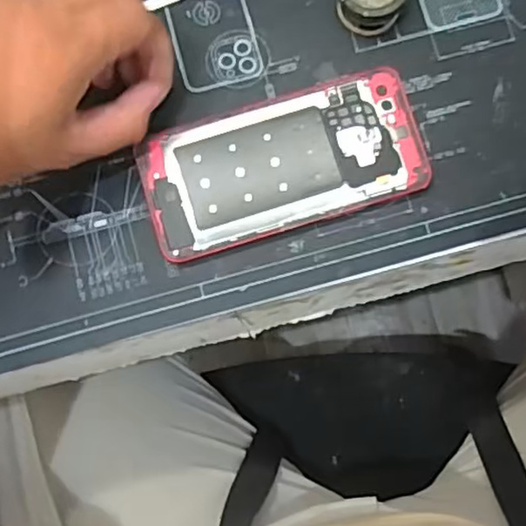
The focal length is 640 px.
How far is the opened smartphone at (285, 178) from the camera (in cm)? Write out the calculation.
Opposite edges: (147, 208), (418, 126)
True span across the line of sight ≈ 15.8 cm
Span in pixels = √((418 - 147)² + (208 - 126)²) = 283 px
Depth = focal length · true span / span in pixels = 640 · 15.8 / 283 = 35.7 cm
